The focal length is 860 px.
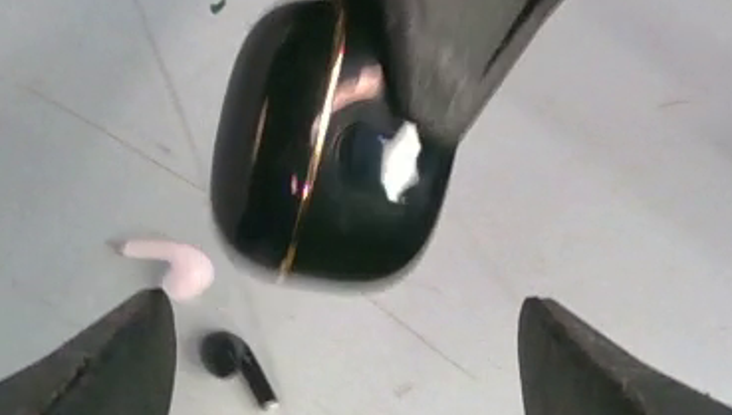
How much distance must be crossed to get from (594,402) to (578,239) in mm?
227

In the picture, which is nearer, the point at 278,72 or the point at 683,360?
the point at 278,72

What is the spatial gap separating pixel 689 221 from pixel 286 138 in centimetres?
24.0

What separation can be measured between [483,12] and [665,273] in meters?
0.21

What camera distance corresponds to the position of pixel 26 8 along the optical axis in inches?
12.19

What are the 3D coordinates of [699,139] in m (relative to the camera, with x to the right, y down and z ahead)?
(0.137, -0.028, 0.353)

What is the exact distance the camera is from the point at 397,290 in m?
0.30

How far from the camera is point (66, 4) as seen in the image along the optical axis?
0.31 m

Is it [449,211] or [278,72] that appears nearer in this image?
[278,72]

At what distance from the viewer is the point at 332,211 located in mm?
146

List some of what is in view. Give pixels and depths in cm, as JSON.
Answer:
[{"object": "pink earbud", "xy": [179, 261], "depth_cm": 27.9}, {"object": "black case", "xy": [318, 163], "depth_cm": 14.6}]

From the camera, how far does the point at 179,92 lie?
311 mm

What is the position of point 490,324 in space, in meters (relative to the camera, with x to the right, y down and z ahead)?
(0.045, 0.042, 0.306)

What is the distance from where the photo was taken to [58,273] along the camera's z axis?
280mm

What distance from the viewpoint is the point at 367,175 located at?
0.487ft

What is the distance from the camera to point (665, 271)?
329mm

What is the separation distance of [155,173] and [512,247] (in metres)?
0.13
